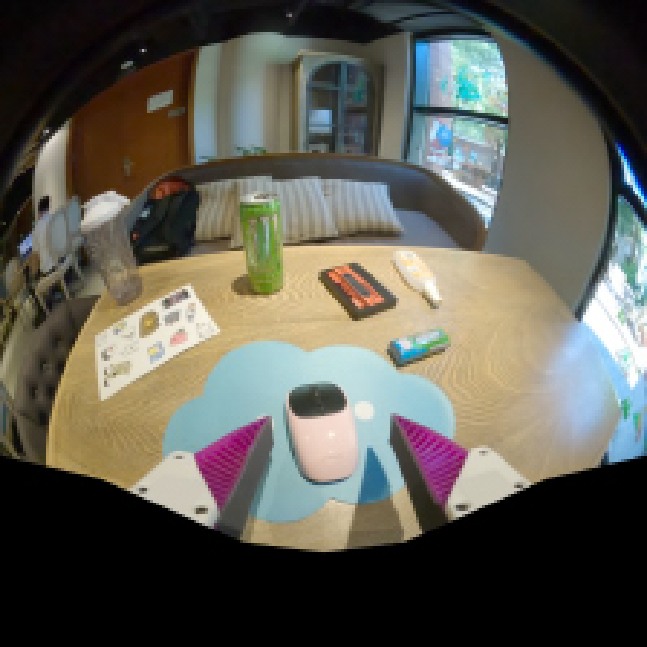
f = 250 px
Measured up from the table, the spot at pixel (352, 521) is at zero centimetres.
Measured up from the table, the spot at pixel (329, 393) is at three centimetres.
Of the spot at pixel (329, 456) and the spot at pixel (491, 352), the spot at pixel (491, 352) is lower.
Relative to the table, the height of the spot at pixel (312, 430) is four centimetres.
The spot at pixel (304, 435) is three centimetres above the table.
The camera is twenty-five centimetres above the table.
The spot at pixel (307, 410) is four centimetres above the table.
